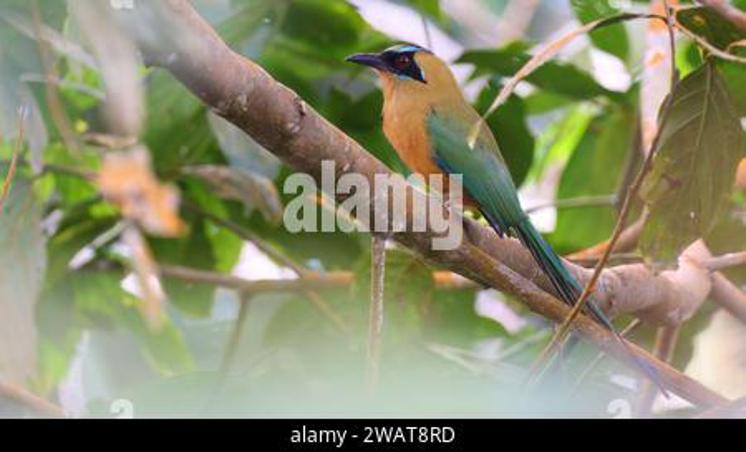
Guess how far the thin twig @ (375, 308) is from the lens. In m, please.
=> around 1.30 m
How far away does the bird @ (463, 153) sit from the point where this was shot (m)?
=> around 1.57 m
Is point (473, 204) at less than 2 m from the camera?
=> yes
